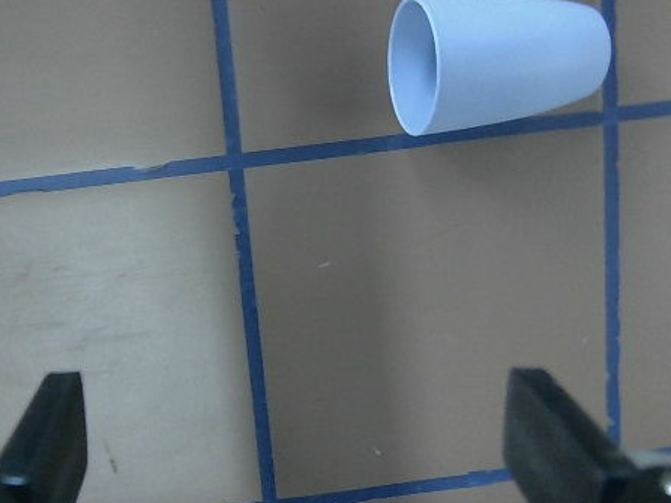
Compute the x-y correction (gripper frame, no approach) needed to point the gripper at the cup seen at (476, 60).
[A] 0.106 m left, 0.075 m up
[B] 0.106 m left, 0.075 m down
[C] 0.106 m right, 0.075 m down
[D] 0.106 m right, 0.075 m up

D

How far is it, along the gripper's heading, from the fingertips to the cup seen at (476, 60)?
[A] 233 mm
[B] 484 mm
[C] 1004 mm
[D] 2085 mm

A

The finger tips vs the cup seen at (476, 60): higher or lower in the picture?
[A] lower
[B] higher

A

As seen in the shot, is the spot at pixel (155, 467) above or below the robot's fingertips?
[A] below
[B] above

A

